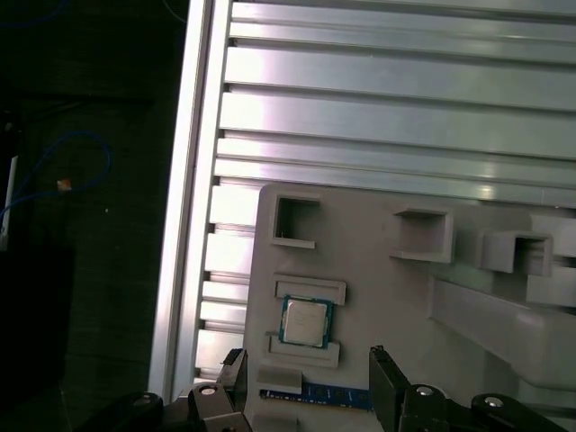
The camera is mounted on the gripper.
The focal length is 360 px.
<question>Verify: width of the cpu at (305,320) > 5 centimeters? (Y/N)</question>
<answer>N</answer>
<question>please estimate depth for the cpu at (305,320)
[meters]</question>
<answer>It's 0.269 meters away.</answer>
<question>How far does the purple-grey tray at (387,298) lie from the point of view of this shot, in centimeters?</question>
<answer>That's 28.1 centimeters.</answer>
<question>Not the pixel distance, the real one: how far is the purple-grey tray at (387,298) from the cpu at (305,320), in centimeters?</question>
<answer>Approximately 6.8 centimeters.</answer>
